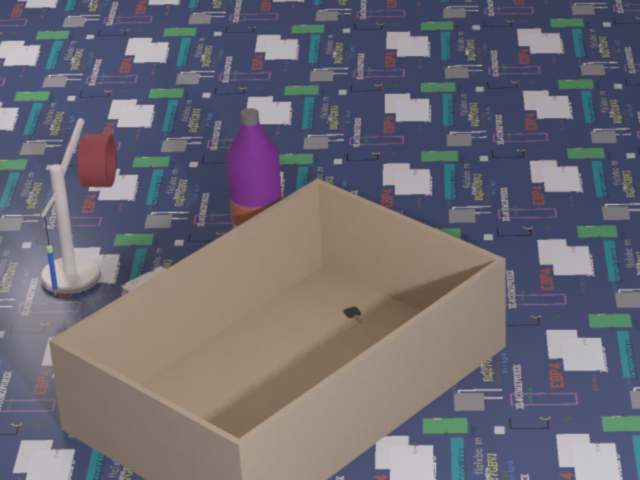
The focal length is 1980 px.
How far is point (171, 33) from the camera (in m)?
4.203
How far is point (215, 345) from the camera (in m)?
3.228
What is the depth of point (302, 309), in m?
3.304
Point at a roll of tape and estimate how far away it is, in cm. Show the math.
Pixel: (97, 160)
Opposite edges: (97, 134), (97, 186)
Span in pixels = 186 - 134 = 52 px
Real span ≈ 9.1 cm
Depth = focal length × real span / span in pixels = 1980 × 9.1 / 52 = 346.5 cm
